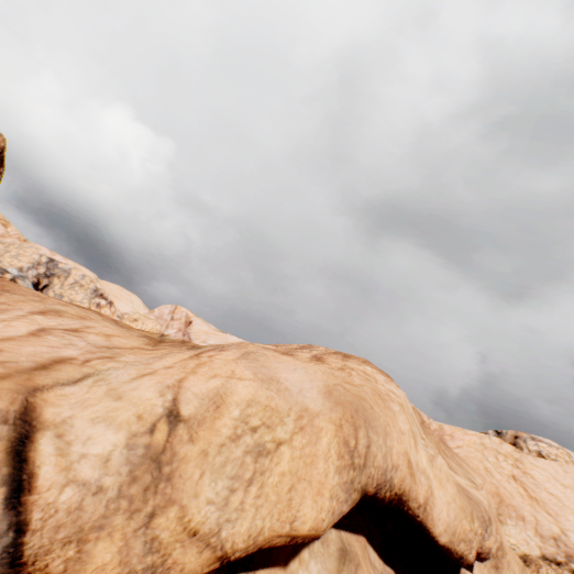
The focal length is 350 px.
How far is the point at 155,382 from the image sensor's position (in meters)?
4.82

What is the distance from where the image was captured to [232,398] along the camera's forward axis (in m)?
4.76

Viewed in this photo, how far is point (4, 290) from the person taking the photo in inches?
242

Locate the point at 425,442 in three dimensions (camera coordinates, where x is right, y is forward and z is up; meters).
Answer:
(2.76, 7.04, -3.15)

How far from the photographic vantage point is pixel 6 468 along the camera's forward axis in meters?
2.98

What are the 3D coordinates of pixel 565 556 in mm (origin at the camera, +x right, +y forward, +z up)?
(15371, 19352, -14988)

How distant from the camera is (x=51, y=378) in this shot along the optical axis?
4142 millimetres

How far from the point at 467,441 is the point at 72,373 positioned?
3225 centimetres

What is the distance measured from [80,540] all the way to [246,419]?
2.07 metres

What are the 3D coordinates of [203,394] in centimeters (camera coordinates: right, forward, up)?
(-114, 470, -148)

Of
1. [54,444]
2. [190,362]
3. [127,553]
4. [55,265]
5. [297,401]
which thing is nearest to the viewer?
[127,553]

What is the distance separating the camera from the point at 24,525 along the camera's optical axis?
2.83m

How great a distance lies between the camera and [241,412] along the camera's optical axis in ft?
15.0

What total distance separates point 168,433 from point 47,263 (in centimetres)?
3669

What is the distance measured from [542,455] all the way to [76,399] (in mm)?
90257

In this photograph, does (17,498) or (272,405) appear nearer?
(17,498)

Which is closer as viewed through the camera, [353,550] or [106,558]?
[106,558]

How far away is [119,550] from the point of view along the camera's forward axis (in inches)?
121

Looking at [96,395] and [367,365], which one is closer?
[96,395]

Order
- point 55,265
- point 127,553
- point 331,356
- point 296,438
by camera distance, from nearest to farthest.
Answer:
point 127,553
point 296,438
point 331,356
point 55,265

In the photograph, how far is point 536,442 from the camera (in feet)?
238

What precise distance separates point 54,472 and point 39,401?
2.81 ft

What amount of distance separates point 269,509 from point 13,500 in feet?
8.26
